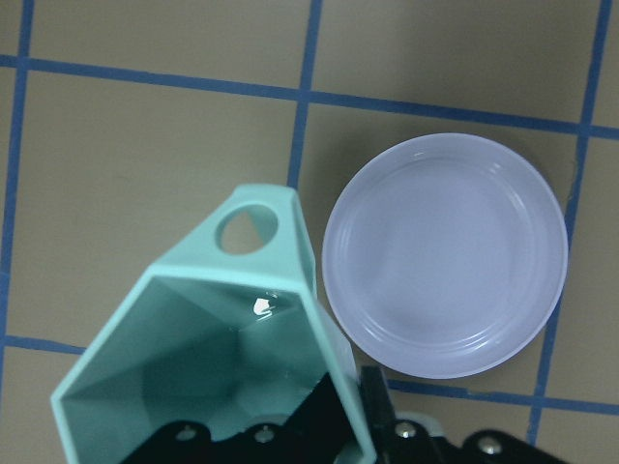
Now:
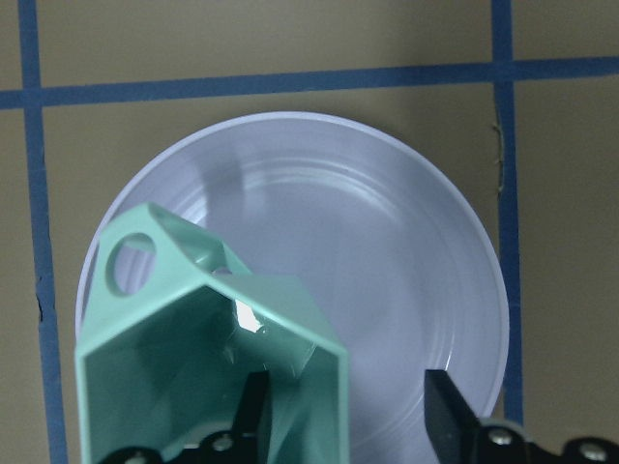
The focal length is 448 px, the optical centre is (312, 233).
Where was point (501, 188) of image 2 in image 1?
[570, 198]
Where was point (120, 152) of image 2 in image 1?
[352, 139]
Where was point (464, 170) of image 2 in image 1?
[552, 184]
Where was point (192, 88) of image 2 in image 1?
[403, 108]
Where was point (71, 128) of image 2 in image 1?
[325, 119]
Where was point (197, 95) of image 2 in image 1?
[406, 113]
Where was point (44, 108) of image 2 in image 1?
[310, 104]
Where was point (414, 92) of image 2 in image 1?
[532, 133]
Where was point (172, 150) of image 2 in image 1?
[399, 145]
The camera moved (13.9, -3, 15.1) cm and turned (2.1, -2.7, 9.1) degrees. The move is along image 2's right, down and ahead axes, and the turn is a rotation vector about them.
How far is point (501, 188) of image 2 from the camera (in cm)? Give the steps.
In image 1: (570, 198)
Lens distortion: small
Corrected for the turn = (570, 198) rotated by (-2.1, 2.7, -9.1) degrees = (590, 171)
Parallax in x = 590 − 501 = 89 px
Pixels from centre = 590 − 312 = 278 px
Depth = (focal length × move right − pixels from centre × move ahead) / parallax = (448 × 13.9 − 278 × 15.1) / 89 = (6227.2 − 4197.8) / 89 = 2029.4 / 89 = 22.8 cm
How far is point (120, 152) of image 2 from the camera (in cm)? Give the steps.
In image 1: (352, 139)
Lens distortion: small
Corrected for the turn = (352, 139) rotated by (-2.1, 2.7, -9.1) degrees = (359, 149)
Parallax in x = 359 − 120 = 239 px
Pixels from centre = 359 − 312 = 47 px
Depth = (focal length × move right − pixels from centre × move ahead) / parallax = (448 × 13.9 − 47 × 15.1) / 239 = (6227.2 − 709.7) / 239 = 5517.5 / 239 = 23.1 cm
